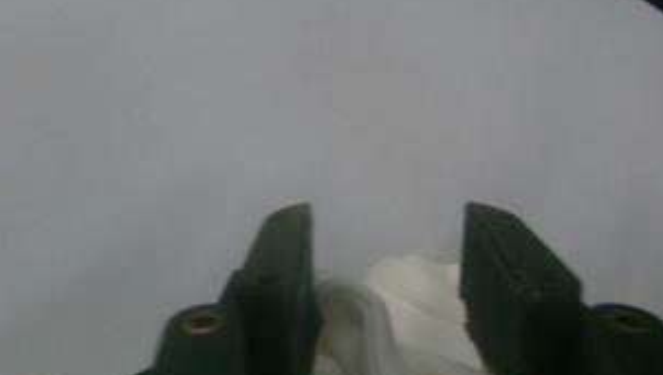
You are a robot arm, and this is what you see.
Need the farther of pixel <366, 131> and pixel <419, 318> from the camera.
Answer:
Pixel <366, 131>
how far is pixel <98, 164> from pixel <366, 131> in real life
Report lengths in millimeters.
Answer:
92 mm
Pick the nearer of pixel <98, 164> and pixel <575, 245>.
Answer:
Pixel <98, 164>
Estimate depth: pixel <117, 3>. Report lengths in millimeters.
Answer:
175 mm
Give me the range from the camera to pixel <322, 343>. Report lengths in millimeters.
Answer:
103 mm
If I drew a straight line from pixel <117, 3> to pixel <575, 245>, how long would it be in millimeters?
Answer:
195 mm
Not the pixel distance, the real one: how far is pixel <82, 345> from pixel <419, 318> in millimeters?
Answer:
86 mm
